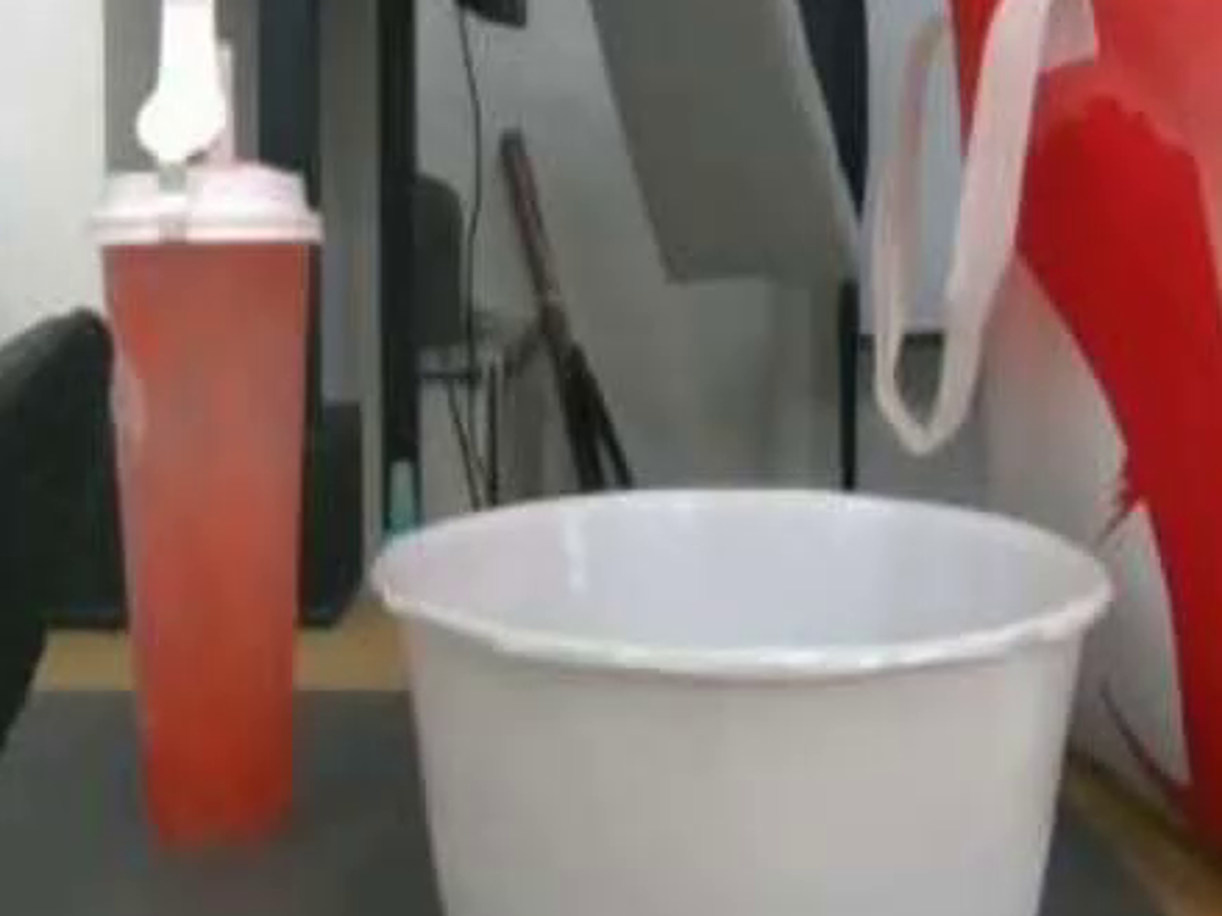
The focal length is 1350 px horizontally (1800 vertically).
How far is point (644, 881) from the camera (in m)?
0.332
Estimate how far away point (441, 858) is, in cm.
39.4
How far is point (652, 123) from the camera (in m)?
2.128
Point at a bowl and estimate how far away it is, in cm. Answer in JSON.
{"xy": [744, 778], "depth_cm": 31.6}
